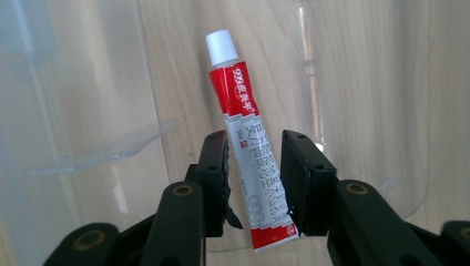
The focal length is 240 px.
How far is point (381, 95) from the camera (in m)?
0.15
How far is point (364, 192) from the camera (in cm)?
6.8
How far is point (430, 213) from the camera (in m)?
0.17
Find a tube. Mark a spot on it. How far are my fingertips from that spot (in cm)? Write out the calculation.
Where the fingertips would meet: pixel (253, 147), depth ≈ 11.2 cm
Tube: pixel (273, 228), depth ≈ 15.0 cm
Ahead = object depth − fingertip depth = 15.0 − 11.2 = 3.8 cm
Right of the fingertips ≈ 1.5 cm
Down from the fingertips ≈ 5.3 cm
Distance = √(ahead² + right² + down²) = √(3.8² + 1.5² + 5.3²) = 6.7 cm
